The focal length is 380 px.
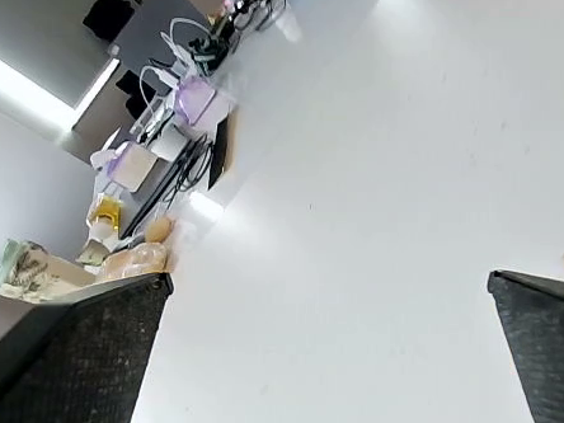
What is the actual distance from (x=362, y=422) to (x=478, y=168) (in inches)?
5.98

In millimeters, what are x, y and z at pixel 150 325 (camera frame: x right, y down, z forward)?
(-31, 27, 92)

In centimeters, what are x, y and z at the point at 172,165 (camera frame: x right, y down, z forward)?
(-21.6, -8.8, 80.5)

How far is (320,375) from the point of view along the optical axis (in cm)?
21.6

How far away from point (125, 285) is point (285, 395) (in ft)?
0.590

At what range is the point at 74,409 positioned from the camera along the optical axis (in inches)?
2.52

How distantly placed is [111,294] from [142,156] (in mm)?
846

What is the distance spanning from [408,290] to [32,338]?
0.179 m

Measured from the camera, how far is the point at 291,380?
23.3 centimetres

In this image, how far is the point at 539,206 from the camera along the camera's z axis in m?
0.171

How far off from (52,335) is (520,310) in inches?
3.51

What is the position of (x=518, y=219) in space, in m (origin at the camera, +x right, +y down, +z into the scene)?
(0.113, 0.003, 0.176)

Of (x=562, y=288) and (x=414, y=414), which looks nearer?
(x=562, y=288)

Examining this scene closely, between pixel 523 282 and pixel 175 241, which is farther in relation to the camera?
pixel 175 241

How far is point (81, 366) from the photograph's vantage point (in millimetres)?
67

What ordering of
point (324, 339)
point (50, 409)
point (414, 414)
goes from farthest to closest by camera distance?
point (324, 339), point (414, 414), point (50, 409)

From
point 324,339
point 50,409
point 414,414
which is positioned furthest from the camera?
point 324,339

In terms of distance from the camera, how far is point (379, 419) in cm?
17.1

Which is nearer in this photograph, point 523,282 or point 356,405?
point 523,282

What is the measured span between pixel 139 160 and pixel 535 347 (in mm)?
884

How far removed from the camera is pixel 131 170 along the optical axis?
34.04 inches

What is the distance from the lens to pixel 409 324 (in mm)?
189

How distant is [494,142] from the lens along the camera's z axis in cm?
21.5
